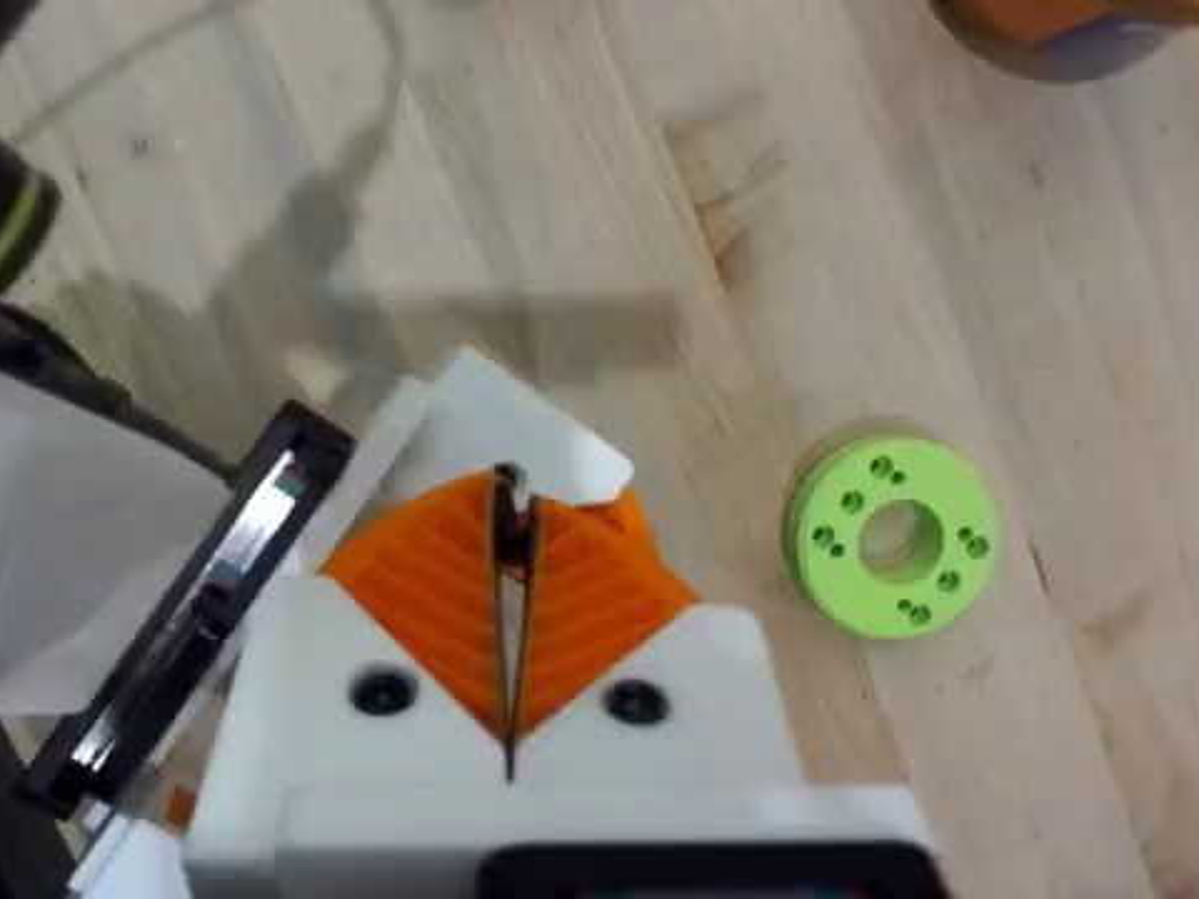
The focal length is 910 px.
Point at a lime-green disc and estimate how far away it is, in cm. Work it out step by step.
Location: (893, 590)
Opposite edges: (785, 538), (997, 538)
Size in pixels = 997 - 785 = 212 px
Physical size ≈ 9.3 cm
Distance from the camera = focal length * physical size / size in pixels = 910 * 9.3 / 212 = 39.9 cm
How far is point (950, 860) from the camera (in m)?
0.436
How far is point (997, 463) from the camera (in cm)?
41.3
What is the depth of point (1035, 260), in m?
0.403
